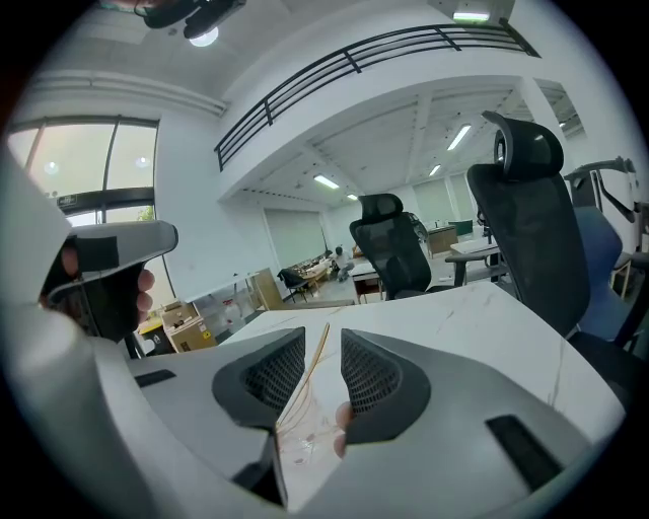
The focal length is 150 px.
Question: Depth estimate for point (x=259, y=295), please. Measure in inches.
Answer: Approximately 102.2 in

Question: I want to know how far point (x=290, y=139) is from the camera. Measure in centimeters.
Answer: Approximately 164.8 cm

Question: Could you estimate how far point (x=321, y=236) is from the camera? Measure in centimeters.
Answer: Approximately 546.7 cm

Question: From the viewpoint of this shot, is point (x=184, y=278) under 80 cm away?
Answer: No

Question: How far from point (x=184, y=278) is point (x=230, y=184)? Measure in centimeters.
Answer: Approximately 170.8 cm

